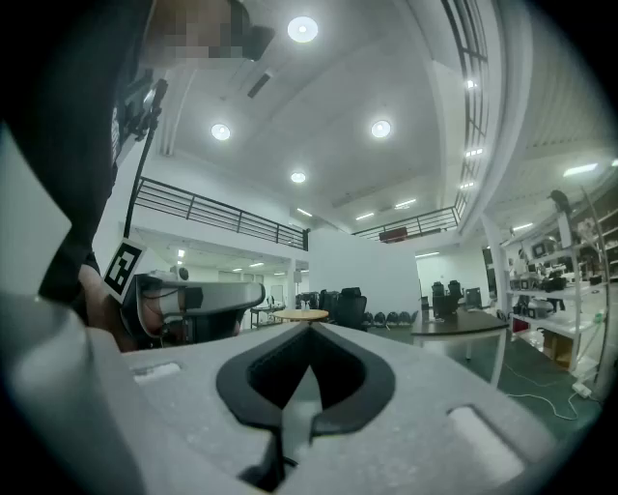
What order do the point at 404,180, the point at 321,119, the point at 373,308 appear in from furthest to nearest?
the point at 404,180, the point at 373,308, the point at 321,119

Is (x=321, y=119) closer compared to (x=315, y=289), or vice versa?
(x=321, y=119)

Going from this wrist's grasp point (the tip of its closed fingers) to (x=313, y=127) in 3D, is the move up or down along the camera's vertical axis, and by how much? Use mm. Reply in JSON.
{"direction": "up", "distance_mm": 3304}

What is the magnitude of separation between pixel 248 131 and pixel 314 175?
252.9 cm

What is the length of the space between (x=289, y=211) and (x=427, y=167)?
5.690m

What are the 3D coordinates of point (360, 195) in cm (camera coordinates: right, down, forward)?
(211.0, -222.7, 584.4)

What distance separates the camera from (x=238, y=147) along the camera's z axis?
3512 mm

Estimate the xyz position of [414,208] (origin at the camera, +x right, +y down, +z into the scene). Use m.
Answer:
(4.500, -1.725, 5.452)

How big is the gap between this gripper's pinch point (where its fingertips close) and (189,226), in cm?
417.6

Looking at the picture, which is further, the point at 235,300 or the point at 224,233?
the point at 224,233

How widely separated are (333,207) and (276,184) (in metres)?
2.805

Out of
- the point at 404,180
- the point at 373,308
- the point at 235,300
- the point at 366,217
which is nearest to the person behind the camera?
the point at 235,300

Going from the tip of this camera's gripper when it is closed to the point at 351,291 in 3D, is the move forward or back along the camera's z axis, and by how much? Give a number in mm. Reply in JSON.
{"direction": "forward", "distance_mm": 2376}

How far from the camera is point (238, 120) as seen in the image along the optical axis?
9.193ft

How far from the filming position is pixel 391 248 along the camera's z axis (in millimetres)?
4082

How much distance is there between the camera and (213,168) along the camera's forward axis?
385.5 cm

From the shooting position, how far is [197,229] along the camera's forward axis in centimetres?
310.3

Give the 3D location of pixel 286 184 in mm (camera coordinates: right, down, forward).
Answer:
(-921, -2368, 5112)

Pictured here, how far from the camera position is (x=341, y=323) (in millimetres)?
2230

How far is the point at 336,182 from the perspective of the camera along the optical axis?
203.83 inches

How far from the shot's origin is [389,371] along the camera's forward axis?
49 mm

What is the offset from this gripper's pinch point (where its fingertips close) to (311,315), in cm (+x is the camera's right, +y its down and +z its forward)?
(1.1, 98.9, 202.1)

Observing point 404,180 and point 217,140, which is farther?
point 404,180

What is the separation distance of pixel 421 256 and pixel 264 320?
21.485ft

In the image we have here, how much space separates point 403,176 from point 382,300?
15.382 ft

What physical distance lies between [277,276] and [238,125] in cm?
531.9

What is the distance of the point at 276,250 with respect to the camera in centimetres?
480.4
